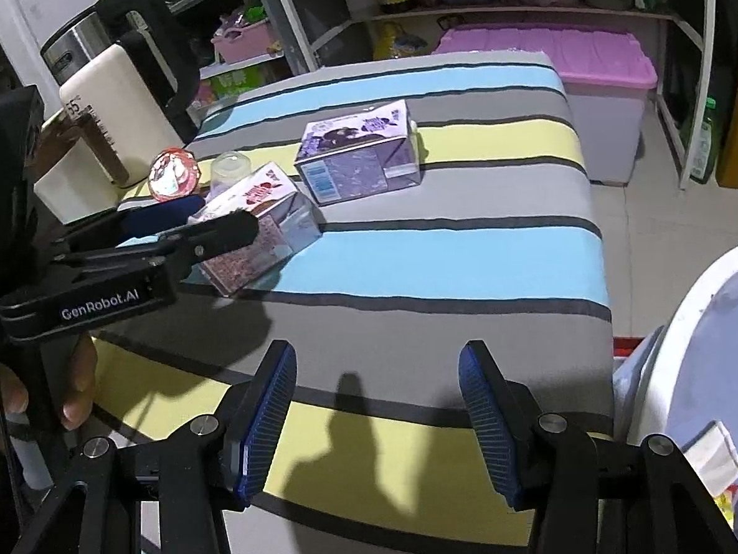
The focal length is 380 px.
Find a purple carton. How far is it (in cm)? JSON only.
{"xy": [358, 155], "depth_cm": 21.6}
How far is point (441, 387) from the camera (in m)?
0.146
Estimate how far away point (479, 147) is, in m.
0.240
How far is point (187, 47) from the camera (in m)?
0.324
